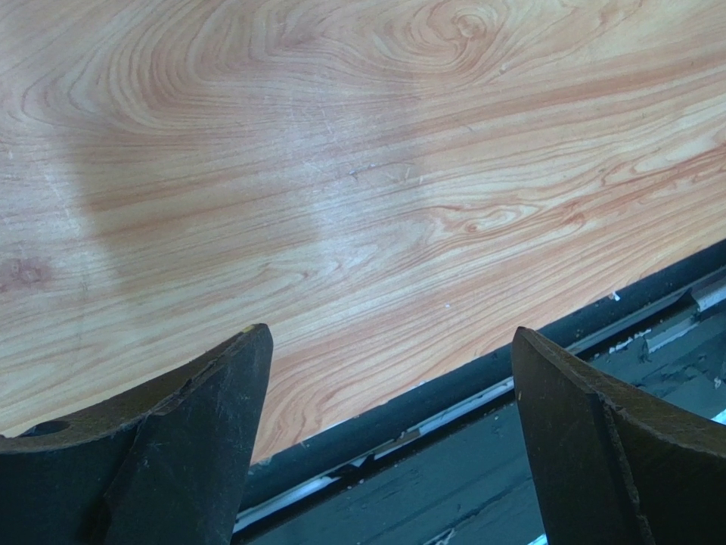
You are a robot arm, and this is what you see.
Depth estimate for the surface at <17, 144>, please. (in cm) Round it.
17cm.

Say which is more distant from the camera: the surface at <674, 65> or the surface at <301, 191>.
The surface at <674, 65>.

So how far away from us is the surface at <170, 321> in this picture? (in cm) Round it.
20cm.

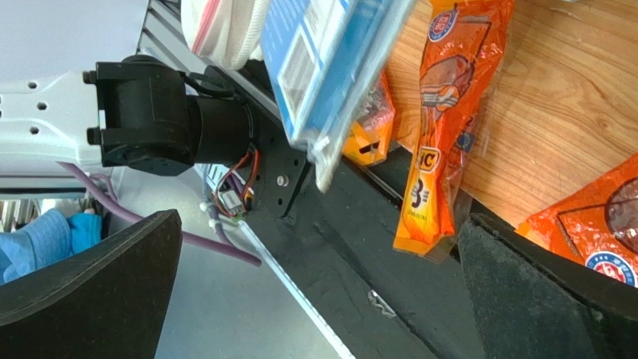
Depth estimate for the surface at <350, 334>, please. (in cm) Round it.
38cm.

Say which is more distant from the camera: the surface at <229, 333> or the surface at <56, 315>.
The surface at <229, 333>.

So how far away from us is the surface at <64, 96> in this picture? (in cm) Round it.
36cm.

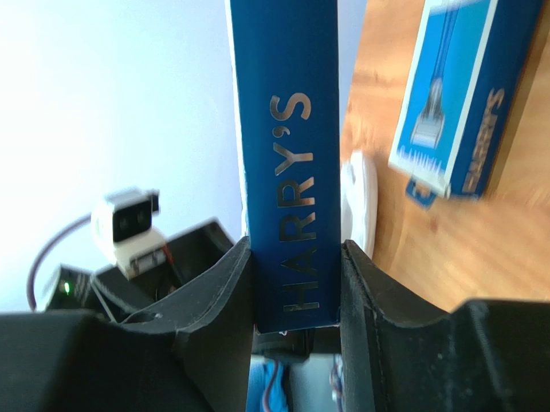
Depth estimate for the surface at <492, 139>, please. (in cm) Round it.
27cm.

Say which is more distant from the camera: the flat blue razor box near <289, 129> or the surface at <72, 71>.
The surface at <72, 71>.

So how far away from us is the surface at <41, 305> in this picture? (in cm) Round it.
35cm.

